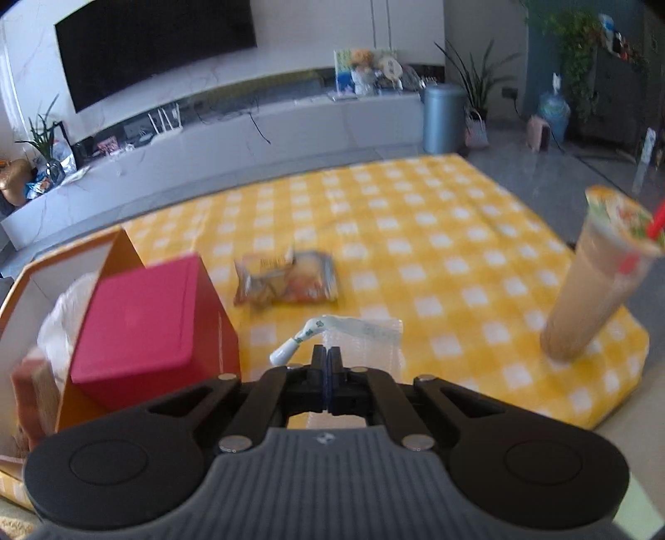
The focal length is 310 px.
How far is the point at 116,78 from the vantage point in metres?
1.109

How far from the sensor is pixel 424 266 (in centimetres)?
37.5

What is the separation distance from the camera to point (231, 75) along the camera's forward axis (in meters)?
1.369

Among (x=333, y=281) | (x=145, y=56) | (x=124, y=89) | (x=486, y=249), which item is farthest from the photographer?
(x=124, y=89)

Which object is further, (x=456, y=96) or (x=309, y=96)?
(x=309, y=96)

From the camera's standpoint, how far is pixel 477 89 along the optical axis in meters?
1.459

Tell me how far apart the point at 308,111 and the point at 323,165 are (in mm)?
305

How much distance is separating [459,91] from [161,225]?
148.9cm

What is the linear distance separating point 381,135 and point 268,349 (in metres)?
1.552

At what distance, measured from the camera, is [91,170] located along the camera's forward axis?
51.08 inches

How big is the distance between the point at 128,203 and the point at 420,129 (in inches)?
68.21

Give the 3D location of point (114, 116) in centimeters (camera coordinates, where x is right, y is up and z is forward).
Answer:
(-125.8, 95.3, 131.2)

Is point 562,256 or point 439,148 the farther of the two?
point 439,148

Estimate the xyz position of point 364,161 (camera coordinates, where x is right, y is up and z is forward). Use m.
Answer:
(0.178, 0.585, 1.465)

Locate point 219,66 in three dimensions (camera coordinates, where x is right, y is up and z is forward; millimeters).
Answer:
(-588, 1146, 1311)

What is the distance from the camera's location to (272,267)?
332 millimetres

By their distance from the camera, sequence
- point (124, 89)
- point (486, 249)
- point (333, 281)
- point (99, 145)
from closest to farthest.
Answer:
point (333, 281), point (486, 249), point (124, 89), point (99, 145)

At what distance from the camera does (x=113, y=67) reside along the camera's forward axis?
3.472 feet

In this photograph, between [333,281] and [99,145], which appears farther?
[99,145]

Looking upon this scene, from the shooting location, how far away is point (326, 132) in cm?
149.9

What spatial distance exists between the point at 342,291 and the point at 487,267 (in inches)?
7.49

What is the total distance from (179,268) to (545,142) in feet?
7.050

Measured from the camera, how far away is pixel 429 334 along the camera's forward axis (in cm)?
30.4
